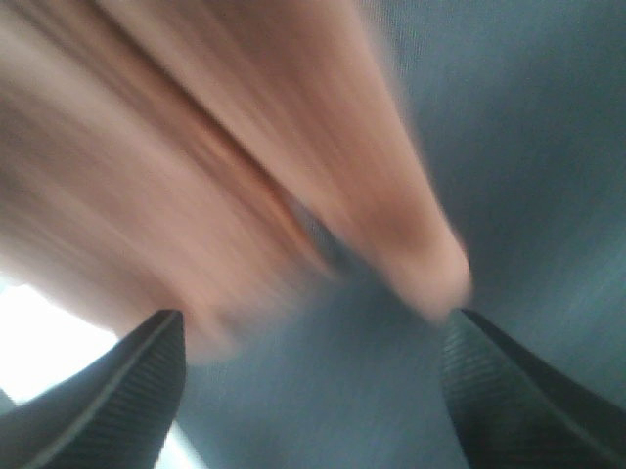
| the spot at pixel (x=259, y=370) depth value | 300mm |
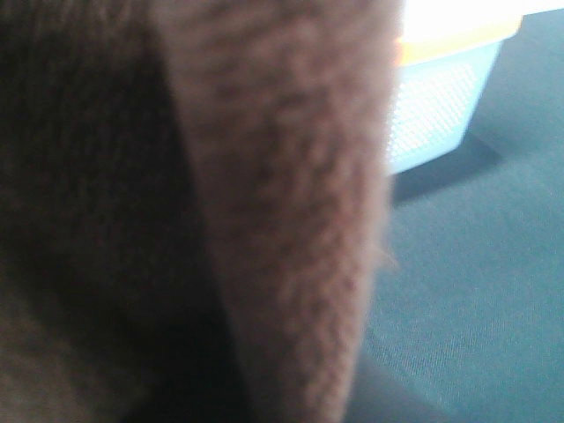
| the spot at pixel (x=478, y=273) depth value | 459mm |
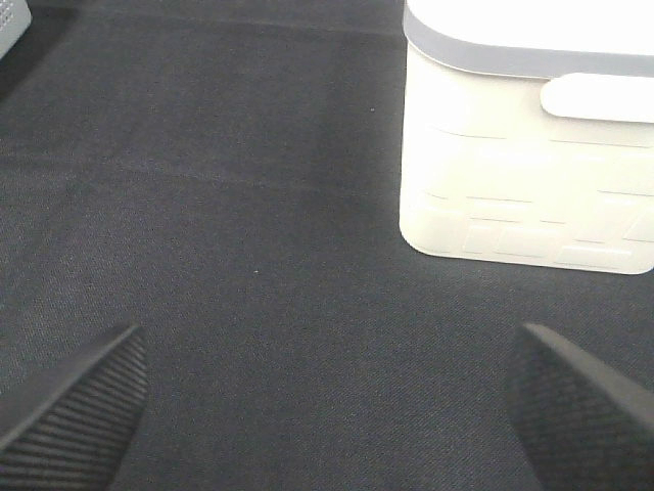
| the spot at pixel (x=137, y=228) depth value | 452mm |
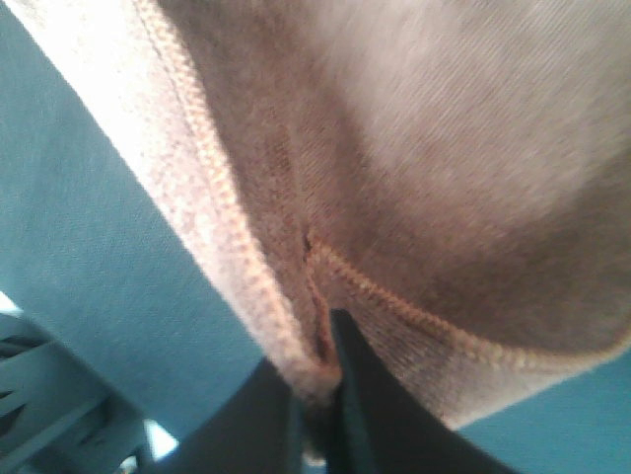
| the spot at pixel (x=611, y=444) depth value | 220mm |
